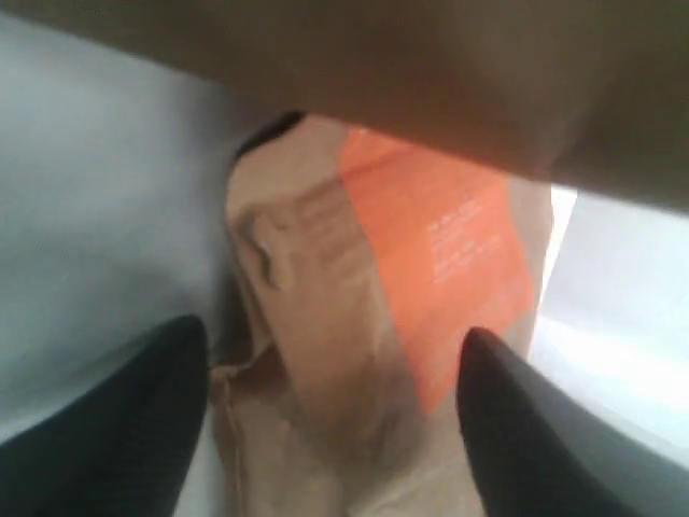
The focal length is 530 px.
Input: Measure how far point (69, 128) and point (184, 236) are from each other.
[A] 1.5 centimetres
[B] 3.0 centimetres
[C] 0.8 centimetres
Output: B
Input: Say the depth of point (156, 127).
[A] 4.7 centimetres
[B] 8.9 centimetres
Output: B
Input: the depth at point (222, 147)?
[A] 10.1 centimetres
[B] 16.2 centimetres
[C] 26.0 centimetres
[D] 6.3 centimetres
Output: A
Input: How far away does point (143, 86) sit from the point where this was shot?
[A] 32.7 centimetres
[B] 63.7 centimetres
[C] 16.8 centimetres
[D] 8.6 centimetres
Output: D
